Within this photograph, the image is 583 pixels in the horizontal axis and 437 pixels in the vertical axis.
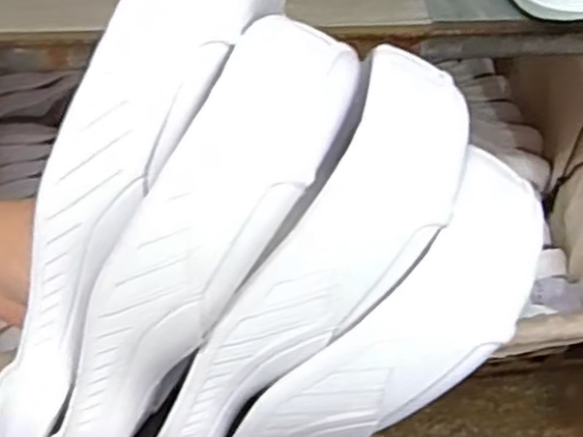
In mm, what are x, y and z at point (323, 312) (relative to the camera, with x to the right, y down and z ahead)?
(9, 27, 223)

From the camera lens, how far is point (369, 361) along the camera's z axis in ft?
0.735

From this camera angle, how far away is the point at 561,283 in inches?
42.63

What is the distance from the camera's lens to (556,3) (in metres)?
0.550

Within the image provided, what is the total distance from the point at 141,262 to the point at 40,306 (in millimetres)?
51

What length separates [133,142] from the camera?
0.220 metres

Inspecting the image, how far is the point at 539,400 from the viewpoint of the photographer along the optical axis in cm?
138.0

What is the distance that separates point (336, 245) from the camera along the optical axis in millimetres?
214

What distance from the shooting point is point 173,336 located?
233mm

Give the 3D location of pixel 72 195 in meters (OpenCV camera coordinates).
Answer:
(-0.065, -0.007, 0.231)

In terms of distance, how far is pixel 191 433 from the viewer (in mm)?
260

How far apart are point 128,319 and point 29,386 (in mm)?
51

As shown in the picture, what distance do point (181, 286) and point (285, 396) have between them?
5.2cm

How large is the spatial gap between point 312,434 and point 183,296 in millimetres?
67

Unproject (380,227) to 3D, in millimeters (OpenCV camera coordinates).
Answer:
(25, 2, 211)

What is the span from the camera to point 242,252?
0.212 m
